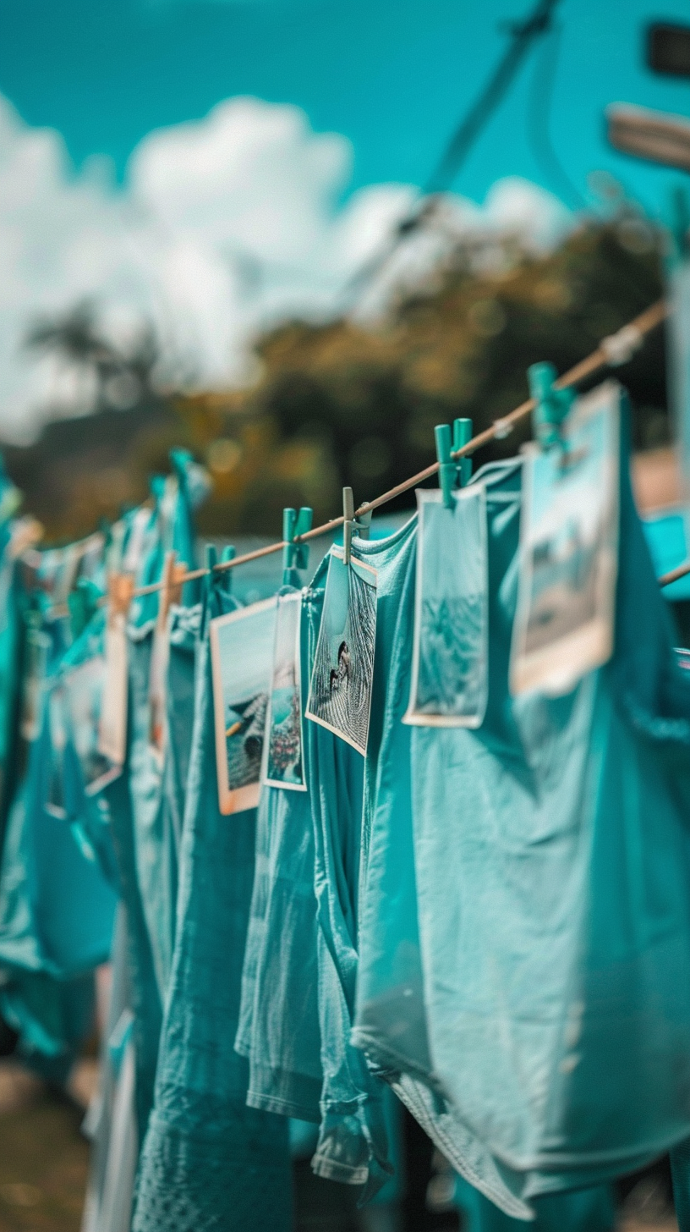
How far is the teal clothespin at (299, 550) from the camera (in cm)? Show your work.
Opposite edges: (300, 508), (300, 588)
Real size ≈ 13.0 cm
Size in the image = 588 - 508 = 80 px
Focal length ≈ 1080 px
Depth = focal length × real size / size in the image = 1080 × 13.0 / 80 = 175.5 cm
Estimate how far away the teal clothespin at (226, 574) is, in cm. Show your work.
Opposite edges: (230, 545), (224, 590)
Real size ≈ 8.3 cm
Size in the image = √((230 - 224)² + (590 - 545)²) = 45 px
Depth = focal length × real size / size in the image = 1080 × 8.3 / 45 = 199.2 cm
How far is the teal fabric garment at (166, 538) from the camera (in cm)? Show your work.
Opposite edges: (179, 448), (138, 640)
Real size ≈ 42.5 cm
Size in the image = √((179 - 138)² + (640 - 448)²) = 196 px
Depth = focal length × real size / size in the image = 1080 × 42.5 / 196 = 234.2 cm
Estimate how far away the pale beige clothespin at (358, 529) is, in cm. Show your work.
Opposite edges: (347, 486), (348, 563)
Real size ≈ 10.6 cm
Size in the image = √((348 - 347)² + (563 - 486)²) = 77 px
Depth = focal length × real size / size in the image = 1080 × 10.6 / 77 = 148.7 cm
